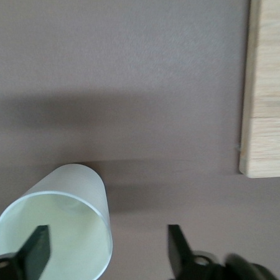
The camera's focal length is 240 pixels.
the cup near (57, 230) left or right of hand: left
